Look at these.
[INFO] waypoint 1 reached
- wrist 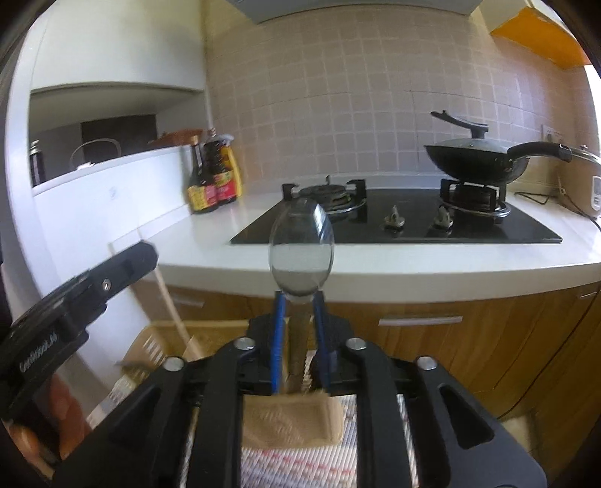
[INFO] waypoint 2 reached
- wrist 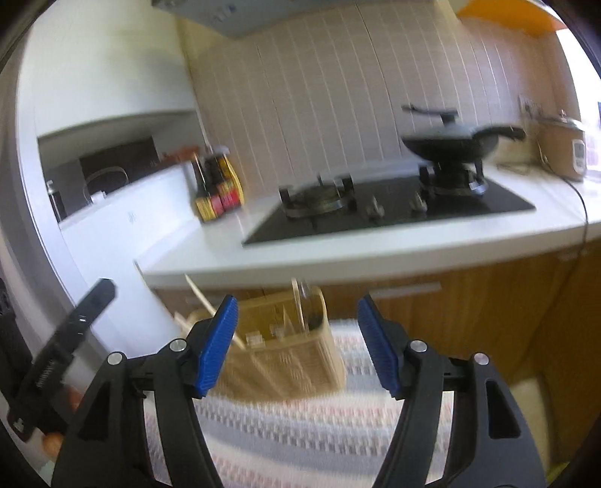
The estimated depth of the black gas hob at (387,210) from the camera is fifty centimetres.
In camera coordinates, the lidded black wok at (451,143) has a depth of forty-one centimetres.
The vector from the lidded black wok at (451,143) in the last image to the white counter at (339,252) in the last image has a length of thirty-seven centimetres.
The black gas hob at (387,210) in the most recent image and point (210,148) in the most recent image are seventy-two centimetres apart.
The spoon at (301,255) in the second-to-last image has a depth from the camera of eleven centimetres.
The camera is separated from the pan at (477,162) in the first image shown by thirty-six centimetres.
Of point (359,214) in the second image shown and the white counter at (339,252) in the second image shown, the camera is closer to the white counter at (339,252) in the second image shown.
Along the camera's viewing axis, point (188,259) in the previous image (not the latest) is forty-one centimetres out.
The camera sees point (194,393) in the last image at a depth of six centimetres.
